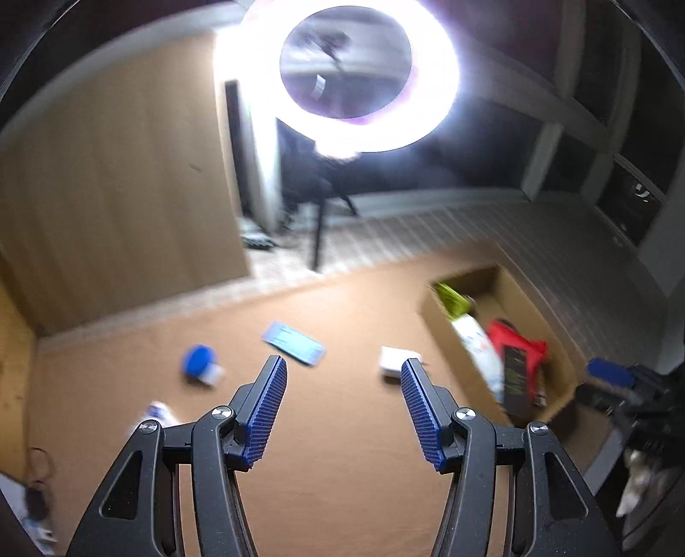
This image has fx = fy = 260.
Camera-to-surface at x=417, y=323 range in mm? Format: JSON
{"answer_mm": 391}
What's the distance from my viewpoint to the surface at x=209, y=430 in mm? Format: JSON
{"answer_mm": 64}
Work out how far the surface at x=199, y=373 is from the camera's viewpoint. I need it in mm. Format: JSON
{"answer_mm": 305}
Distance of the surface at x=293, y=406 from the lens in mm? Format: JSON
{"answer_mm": 301}
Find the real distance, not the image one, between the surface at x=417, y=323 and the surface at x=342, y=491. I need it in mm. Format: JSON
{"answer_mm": 262}
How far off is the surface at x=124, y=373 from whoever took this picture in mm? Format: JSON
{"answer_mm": 292}
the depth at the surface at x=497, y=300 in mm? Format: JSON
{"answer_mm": 419}
